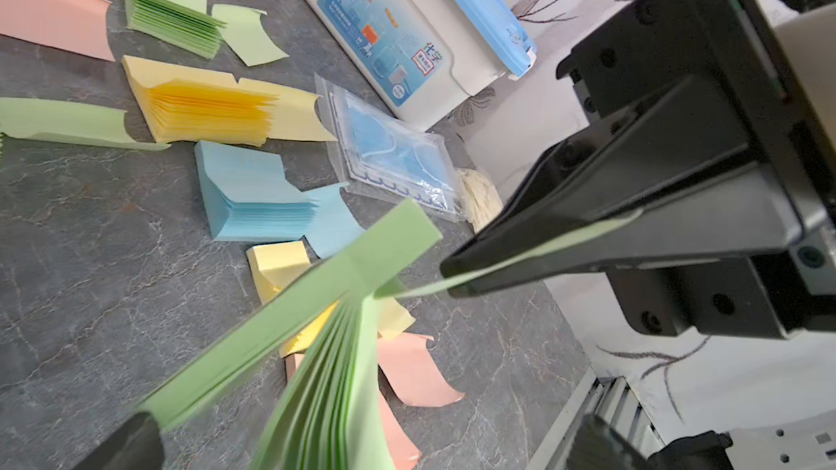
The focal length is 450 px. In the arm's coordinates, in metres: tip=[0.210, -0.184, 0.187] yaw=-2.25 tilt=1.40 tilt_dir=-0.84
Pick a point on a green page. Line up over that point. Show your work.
Green page: at (41, 120)
Going straight down, the gripper lands at: (327, 454)
Gap right in the picture ≈ -0.109 m
Gap up in the picture ≈ 0.191 m
Picture right, in the arm's axes = (cos(yaw), sin(yaw)) = (cos(-2.25), sin(-2.25)) = (-0.628, -0.778)
Picture up, in the arm's axes = (-sin(yaw), cos(yaw)) = (0.778, -0.628)
Move = gap right × picture right + gap up × picture up = -0.109 × (-0.628, -0.778) + 0.191 × (0.778, -0.628) = (0.217, -0.035) m
New position = tip + move = (0.210, -0.184) + (0.217, -0.035) = (0.427, -0.219) m
Distance to move = √(0.217² + (-0.035)²) = 0.220 m
Lined up before moving (within 0.02 m)? 0.220 ≥ 0.02, so no
